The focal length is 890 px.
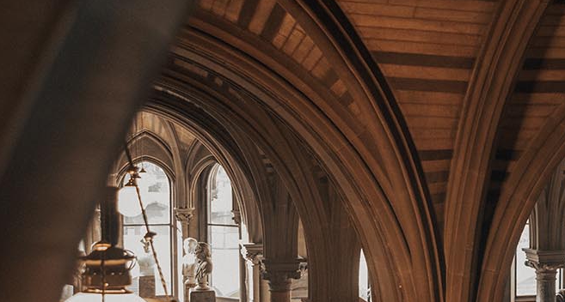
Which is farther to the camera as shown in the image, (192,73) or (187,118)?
(187,118)

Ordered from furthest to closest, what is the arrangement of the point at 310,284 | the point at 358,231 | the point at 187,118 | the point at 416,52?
the point at 187,118 → the point at 310,284 → the point at 358,231 → the point at 416,52

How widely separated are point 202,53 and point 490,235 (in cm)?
256

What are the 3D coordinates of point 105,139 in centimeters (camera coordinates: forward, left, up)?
(49, 9, 1)

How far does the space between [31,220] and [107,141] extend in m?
0.06

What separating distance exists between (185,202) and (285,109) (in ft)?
44.1

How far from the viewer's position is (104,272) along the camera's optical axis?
2.80 metres

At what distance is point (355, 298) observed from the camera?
968cm

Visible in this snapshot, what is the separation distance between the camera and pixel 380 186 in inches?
239

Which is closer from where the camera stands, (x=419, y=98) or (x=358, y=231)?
(x=419, y=98)

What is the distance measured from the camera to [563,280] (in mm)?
20086

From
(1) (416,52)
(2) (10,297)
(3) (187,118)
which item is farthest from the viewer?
(3) (187,118)

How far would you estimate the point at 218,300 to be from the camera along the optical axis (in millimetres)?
20228

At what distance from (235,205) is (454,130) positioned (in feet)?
42.7

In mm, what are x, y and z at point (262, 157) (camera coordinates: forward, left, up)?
(13745, 286, -95)

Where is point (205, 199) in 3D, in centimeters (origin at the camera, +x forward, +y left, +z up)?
(1989, 164, -105)

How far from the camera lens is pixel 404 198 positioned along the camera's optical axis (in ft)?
19.5

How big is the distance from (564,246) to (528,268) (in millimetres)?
3761

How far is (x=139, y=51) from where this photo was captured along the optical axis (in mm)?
494

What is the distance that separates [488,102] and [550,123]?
59 cm

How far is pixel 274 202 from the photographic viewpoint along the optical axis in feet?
45.6

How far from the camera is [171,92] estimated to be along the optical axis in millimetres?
12672

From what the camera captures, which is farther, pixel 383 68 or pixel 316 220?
pixel 316 220
